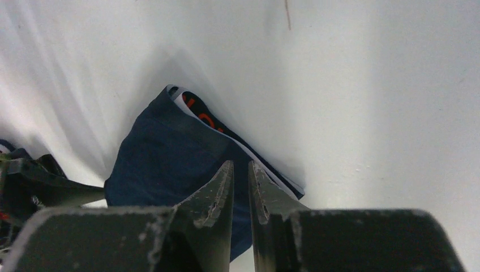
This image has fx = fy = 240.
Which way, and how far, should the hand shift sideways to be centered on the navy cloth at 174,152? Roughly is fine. left: 7 centimeters
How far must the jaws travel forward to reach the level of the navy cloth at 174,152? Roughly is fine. 6 centimeters
